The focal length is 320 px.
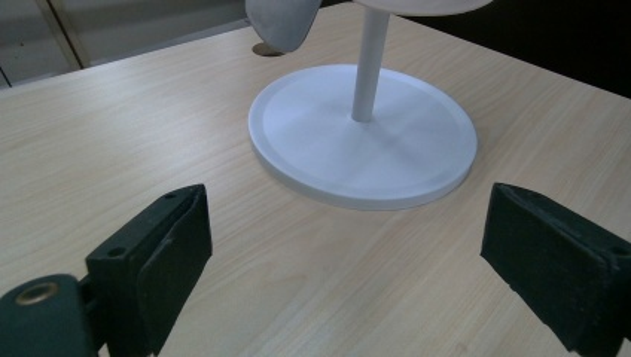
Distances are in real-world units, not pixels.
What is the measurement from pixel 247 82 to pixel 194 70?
0.071 metres

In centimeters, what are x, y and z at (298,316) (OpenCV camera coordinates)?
(-1.0, 7.8, 18.2)

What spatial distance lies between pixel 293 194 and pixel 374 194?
0.198 feet

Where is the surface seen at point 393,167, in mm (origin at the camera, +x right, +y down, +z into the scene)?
(62, -9, 259)

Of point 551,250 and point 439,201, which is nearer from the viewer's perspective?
point 551,250

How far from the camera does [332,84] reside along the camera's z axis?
1.137 feet

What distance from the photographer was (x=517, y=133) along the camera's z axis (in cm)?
31.4

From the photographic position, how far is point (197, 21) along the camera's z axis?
143.0 centimetres

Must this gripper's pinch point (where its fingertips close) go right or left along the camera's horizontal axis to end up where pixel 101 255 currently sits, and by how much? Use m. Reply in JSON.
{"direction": "left", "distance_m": 0.049}

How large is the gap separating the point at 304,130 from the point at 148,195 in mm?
137

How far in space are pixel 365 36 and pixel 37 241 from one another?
0.270m

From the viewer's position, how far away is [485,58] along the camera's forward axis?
1.422ft

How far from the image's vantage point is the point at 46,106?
1.035 feet

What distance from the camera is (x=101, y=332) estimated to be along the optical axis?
61mm

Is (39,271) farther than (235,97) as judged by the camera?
No

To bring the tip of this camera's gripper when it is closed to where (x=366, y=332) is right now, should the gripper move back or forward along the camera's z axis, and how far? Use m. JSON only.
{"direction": "forward", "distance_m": 0.063}

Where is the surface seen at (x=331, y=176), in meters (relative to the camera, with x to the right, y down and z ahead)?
(0.012, -0.002, 0.249)

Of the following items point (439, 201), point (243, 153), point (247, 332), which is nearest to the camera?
point (247, 332)

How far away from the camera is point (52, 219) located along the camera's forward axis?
222 millimetres

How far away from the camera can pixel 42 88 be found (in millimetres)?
337

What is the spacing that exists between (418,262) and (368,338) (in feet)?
0.199

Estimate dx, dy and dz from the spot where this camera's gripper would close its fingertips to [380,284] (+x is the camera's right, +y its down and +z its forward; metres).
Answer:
(0.030, 0.057, 0.084)

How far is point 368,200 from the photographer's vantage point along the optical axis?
0.233 metres

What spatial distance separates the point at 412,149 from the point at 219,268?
180mm

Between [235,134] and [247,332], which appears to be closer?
[247,332]

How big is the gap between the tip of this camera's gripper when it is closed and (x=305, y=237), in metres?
0.112

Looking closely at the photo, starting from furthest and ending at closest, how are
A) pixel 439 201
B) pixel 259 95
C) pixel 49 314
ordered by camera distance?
pixel 259 95 → pixel 439 201 → pixel 49 314
